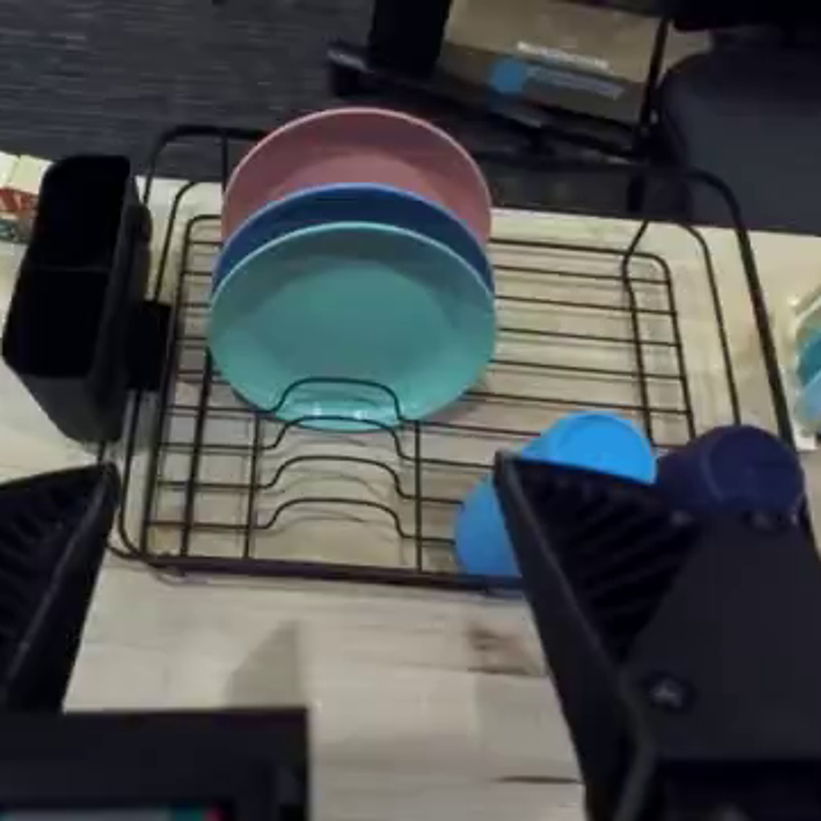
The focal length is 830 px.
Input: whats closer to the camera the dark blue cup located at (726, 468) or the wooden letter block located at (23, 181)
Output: dark blue cup
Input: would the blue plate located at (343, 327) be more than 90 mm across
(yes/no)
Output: yes
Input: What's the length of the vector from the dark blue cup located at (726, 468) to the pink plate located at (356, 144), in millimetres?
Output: 275
